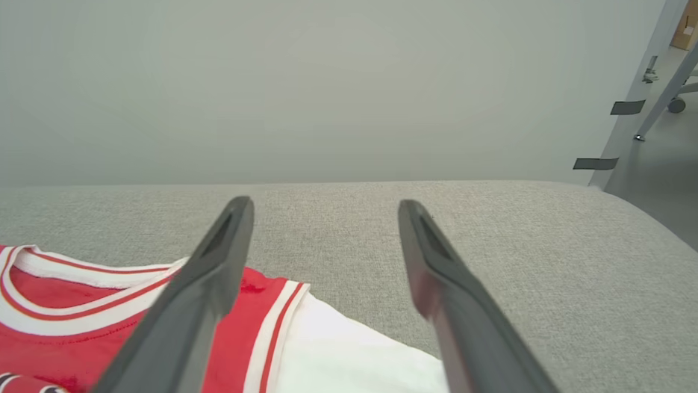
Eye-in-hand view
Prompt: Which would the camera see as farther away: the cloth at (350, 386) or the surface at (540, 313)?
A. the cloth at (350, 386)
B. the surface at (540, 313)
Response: B

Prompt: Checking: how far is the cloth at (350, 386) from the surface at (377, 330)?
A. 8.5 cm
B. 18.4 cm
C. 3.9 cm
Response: C

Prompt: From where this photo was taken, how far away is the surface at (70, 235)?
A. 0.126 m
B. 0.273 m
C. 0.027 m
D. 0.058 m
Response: B

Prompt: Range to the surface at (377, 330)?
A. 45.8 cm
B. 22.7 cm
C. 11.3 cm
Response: B

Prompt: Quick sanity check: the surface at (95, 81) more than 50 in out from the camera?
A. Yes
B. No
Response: B

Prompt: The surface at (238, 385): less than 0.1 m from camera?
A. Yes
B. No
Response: B

